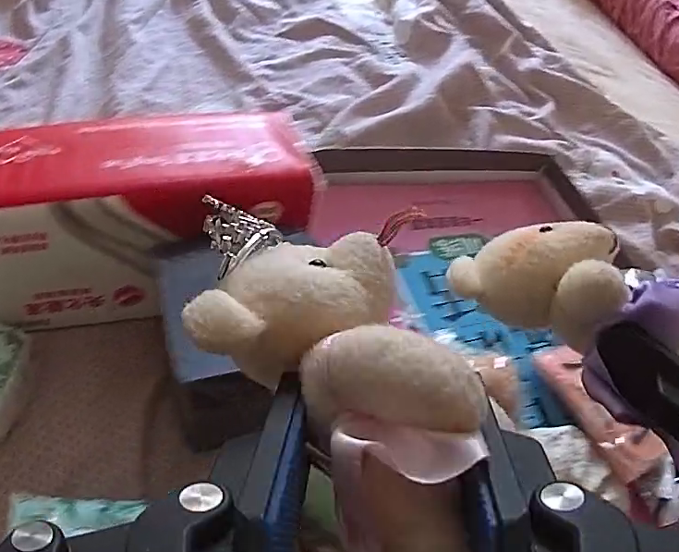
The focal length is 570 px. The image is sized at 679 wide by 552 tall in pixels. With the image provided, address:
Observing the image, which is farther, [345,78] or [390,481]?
[345,78]

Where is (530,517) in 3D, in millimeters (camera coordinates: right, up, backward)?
(28, -36, -75)

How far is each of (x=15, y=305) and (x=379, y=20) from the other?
48.7 cm

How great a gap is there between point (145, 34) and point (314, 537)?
41.0 centimetres

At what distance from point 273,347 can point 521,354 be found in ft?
0.815

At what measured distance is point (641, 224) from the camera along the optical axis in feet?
1.418

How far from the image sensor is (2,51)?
39.7 centimetres

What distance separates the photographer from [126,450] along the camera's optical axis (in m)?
0.244

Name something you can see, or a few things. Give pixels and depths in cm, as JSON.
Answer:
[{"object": "small crown", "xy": [242, 237], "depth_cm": 13.6}]

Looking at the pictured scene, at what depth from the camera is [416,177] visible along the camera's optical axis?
15.56 inches

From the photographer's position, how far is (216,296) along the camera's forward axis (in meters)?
0.118

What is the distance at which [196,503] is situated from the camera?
0.260ft

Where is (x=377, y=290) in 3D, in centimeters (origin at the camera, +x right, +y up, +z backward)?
(0.8, -0.3, -12.5)

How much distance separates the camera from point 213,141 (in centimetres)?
27.2

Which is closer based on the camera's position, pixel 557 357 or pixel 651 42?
pixel 557 357

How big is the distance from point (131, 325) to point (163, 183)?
8.6 centimetres

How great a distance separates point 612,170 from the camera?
49.6cm

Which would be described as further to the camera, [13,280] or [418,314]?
[418,314]
